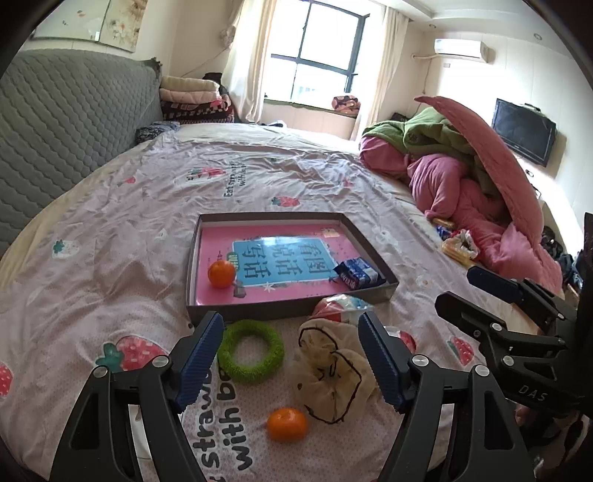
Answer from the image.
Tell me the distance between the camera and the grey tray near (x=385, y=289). 31.7 centimetres
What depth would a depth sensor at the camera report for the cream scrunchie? 21.0 centimetres
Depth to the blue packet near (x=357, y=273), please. 33.0 centimetres
